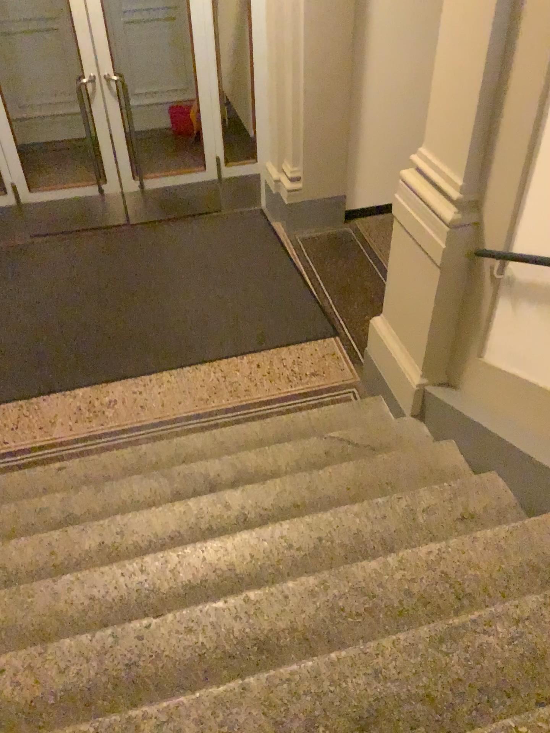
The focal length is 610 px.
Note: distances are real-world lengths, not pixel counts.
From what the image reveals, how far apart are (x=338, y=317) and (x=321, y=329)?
0.18m

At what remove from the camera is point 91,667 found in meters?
1.85

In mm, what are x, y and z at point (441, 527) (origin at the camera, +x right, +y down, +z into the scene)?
(636, 639, 2312)

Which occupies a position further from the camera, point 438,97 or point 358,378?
point 358,378

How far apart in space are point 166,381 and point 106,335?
67cm

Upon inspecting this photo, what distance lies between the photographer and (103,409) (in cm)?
373

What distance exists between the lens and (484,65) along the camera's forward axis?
2.20 m

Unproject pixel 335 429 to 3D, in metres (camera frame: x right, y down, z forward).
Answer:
(0.32, 0.37, 3.22)

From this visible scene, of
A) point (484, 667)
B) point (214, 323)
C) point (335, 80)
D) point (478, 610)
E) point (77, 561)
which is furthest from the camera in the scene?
point (335, 80)

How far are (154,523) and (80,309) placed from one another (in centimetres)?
235

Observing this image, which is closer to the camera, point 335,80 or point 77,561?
point 77,561

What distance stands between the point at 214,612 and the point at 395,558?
633mm

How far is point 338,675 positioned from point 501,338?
5.13 feet

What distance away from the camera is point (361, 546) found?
2.28 m

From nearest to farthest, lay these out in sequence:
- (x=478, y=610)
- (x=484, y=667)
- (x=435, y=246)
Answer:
(x=484, y=667) → (x=478, y=610) → (x=435, y=246)

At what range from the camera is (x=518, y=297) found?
2.46 meters

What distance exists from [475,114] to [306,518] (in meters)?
1.70

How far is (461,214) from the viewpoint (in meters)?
2.56

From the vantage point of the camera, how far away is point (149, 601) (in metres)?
2.12

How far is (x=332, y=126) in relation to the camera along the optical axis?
16.1 ft

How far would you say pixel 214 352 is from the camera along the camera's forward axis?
410 centimetres

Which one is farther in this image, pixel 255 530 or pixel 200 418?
pixel 200 418

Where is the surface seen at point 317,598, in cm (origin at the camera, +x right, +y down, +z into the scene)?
(14, 78, 199)
